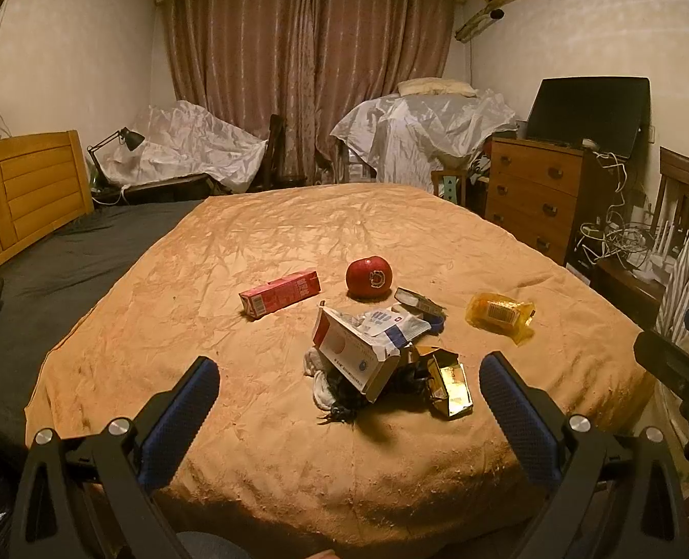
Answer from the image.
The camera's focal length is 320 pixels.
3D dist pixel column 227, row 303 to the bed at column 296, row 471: 35.9 centimeters
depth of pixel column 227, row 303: 53.9 centimeters
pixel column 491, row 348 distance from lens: 40.7 centimeters
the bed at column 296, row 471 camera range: 25.1 centimeters
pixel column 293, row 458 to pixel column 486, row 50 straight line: 315.4 centimeters
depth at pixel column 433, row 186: 213.8 centimeters
